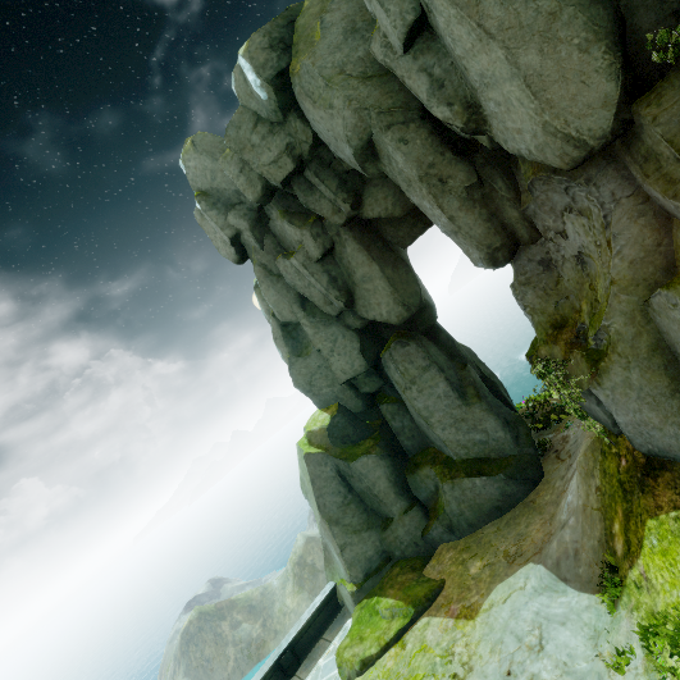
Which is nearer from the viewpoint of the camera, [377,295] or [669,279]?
[669,279]

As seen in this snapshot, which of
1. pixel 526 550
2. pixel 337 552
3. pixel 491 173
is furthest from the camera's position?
pixel 337 552

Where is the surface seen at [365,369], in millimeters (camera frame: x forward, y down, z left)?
(16979, 1163, -1034)

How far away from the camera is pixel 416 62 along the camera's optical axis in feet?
26.3

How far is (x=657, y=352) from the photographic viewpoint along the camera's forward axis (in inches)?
283

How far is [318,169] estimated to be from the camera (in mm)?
13204

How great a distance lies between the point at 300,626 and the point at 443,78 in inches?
741

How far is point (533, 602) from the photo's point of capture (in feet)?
33.6

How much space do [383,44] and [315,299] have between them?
9.66 m

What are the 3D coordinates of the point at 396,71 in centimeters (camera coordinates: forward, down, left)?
(842, -569, -118)

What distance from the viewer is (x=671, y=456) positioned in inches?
301

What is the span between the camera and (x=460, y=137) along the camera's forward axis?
9793mm

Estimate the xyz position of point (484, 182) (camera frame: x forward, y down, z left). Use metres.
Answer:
(9.67, -3.76, -3.42)

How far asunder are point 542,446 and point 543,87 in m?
12.6

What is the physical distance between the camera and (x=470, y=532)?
1444 centimetres

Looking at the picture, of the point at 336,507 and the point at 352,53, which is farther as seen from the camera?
the point at 336,507

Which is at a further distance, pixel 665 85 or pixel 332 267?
pixel 332 267

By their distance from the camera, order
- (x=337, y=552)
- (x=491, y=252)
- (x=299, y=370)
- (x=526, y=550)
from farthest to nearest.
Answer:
1. (x=299, y=370)
2. (x=337, y=552)
3. (x=526, y=550)
4. (x=491, y=252)

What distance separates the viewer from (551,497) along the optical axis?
12855mm

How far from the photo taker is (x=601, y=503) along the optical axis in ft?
30.9

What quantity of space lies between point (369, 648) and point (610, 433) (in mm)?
9298

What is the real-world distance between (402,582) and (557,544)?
5.84 metres

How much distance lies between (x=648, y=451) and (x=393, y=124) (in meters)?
8.64
